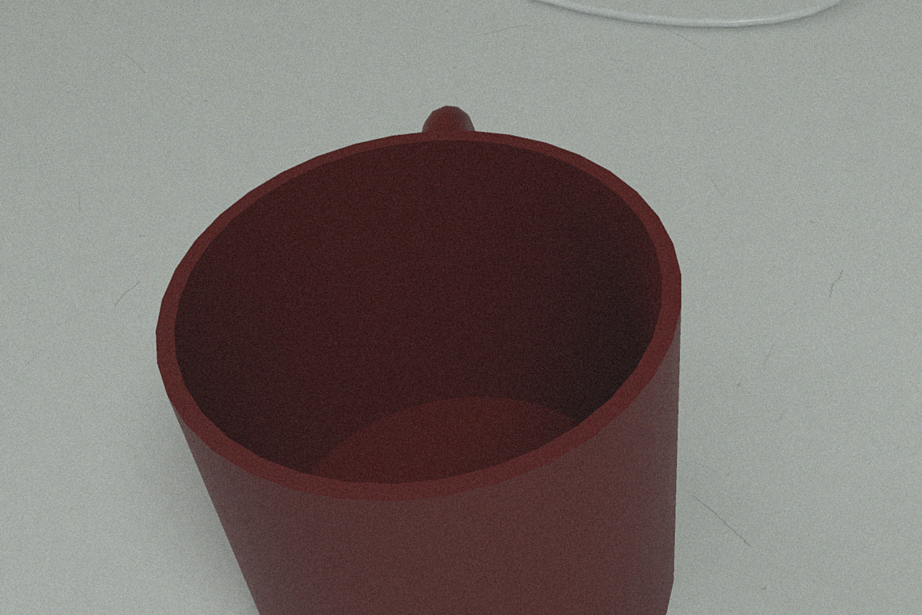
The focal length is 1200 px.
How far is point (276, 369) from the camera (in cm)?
23.8
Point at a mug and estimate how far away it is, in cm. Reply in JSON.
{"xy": [436, 374], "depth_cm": 26.6}
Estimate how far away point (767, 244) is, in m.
0.303
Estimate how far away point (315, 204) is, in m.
0.225
